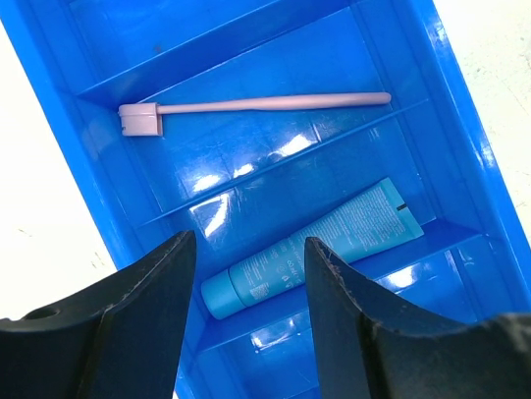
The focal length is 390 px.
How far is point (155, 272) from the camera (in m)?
0.101
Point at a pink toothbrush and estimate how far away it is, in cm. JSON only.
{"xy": [141, 118], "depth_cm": 25.6}
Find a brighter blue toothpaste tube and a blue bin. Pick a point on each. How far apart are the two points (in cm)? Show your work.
Brighter blue toothpaste tube: pixel (375, 221), depth ≈ 25.6 cm
Blue bin: pixel (109, 32), depth ≈ 26.8 cm
Difference across the image ≈ 22.4 cm
Depth difference = 26.8 - 25.6 = 1.2 cm
Total distance = sqrt(difference across the image^2 + depth difference^2) = sqrt(22.4^2 + 1.2^2) = 22.4 cm
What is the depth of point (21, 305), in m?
0.291
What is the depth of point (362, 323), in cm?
6.7
